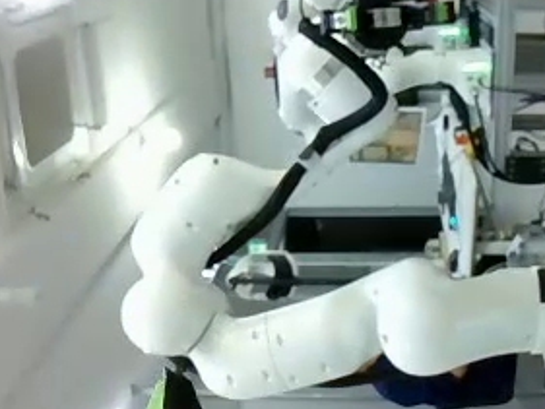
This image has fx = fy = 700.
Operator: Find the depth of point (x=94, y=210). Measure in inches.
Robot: About 133.5 inches from the camera.
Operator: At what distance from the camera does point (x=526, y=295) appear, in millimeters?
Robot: 833 millimeters or so.
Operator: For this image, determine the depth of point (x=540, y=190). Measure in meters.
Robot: About 2.420 meters.
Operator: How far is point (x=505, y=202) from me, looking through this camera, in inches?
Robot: The camera is 97.0 inches from point (x=505, y=202).
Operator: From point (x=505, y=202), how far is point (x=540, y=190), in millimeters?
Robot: roughly 135 millimeters
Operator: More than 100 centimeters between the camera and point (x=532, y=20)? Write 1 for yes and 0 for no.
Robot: 1
